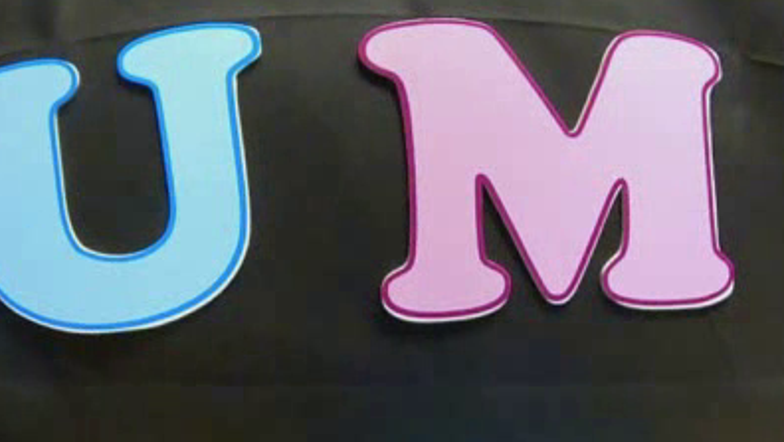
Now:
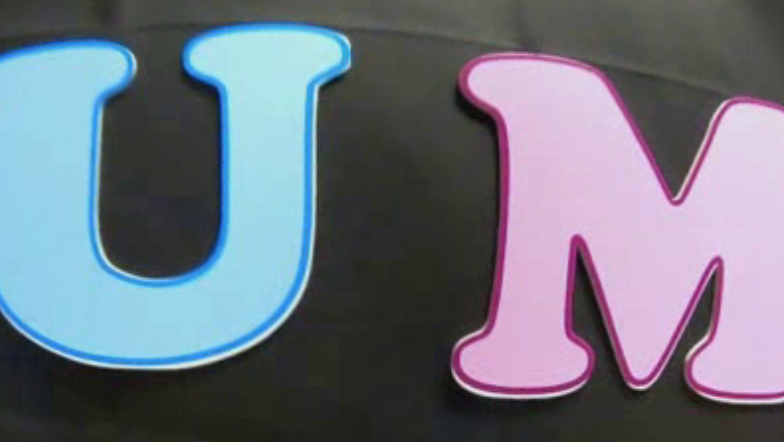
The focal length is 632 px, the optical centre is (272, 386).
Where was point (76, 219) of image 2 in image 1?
[49, 213]
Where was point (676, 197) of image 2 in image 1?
[573, 130]
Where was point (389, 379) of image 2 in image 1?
[332, 317]
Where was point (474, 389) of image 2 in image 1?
[404, 317]
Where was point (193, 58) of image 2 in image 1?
[125, 63]
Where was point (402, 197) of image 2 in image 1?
[322, 161]
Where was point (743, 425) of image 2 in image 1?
[673, 329]
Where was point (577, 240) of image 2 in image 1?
[481, 178]
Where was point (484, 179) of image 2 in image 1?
[391, 135]
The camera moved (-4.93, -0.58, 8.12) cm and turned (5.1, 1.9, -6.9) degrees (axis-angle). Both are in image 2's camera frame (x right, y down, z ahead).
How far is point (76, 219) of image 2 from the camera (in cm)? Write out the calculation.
Match in image 1: (49, 213)
Lens distortion: too large to triangulate
Depth ≈ 48.1 cm
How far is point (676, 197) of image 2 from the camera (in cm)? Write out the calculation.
Match in image 1: (573, 130)
Lens distortion: too large to triangulate
Depth ≈ 41.4 cm
